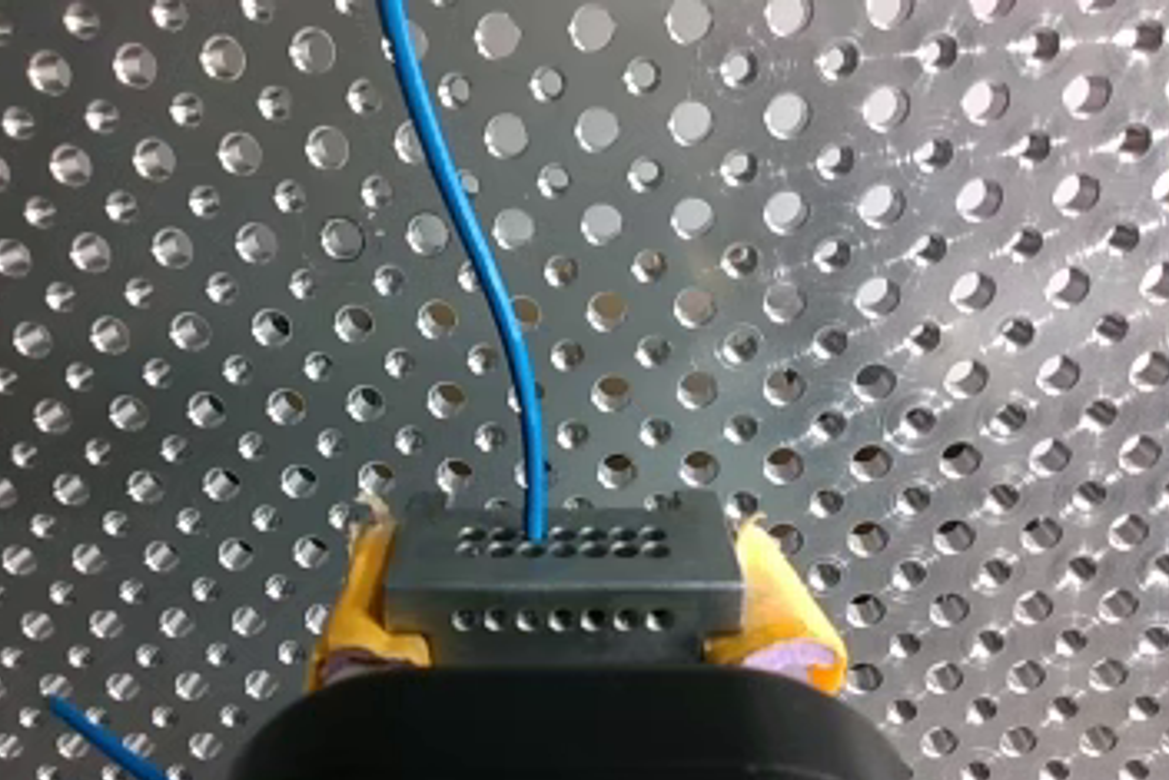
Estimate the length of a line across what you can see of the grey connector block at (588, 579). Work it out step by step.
Physical size ~ 4.0 cm
Edges: (386, 582), (738, 577)
Apparent size = sqrt((738 - 386)**2 + (582 - 577)**2) = 352 px
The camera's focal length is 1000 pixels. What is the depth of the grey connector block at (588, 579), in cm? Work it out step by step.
Depth = focal length * physical size / apparent size = 1000 * 4.0 / 352 = 11.4 cm
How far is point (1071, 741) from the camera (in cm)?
26.1
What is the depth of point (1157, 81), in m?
0.204
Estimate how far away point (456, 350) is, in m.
0.237
